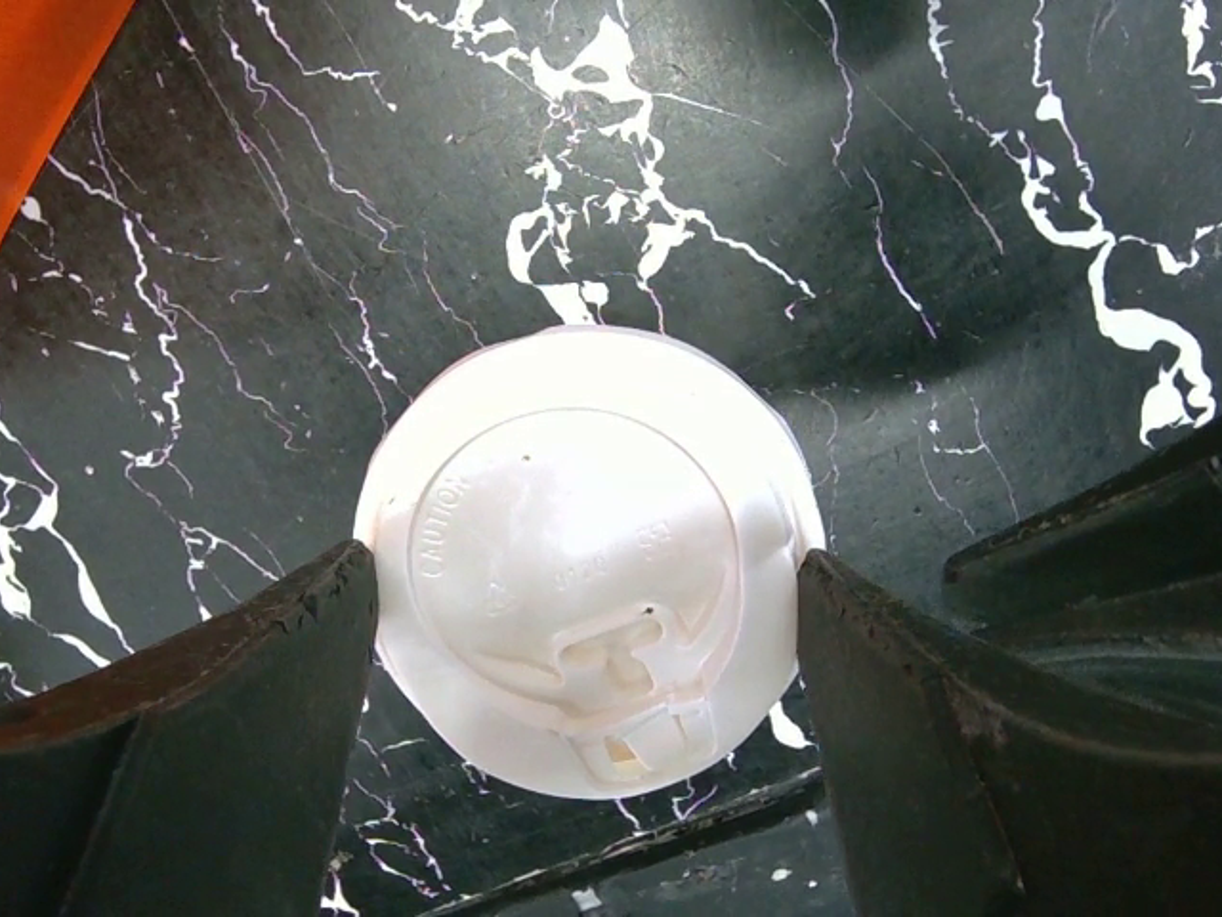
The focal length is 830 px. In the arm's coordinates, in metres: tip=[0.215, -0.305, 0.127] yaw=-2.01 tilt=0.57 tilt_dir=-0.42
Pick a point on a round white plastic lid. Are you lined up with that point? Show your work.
Round white plastic lid: pixel (587, 524)
Where the gripper would land: (584, 564)
Gap right in the image ≈ 0.001 m
Gap up in the image ≈ 0.008 m
Image right, in the arm's axes = (cos(yaw), sin(yaw)) = (cos(-2.01), sin(-2.01)) = (-0.425, -0.905)
Image up, in the arm's axes = (-sin(yaw), cos(yaw)) = (0.905, -0.425)
Move = gap right × image right + gap up × image up = 0.001 × (-0.425, -0.905) + 0.008 × (0.905, -0.425) = (0.007, -0.004) m
Goal = tip + move = (0.215, -0.305) + (0.007, -0.004) = (0.222, -0.309) m
Distance to move = √(0.007² + (-0.004)²) = 0.008 m
Lined up (within 0.02 m)? 0.008 < 0.02, so yes
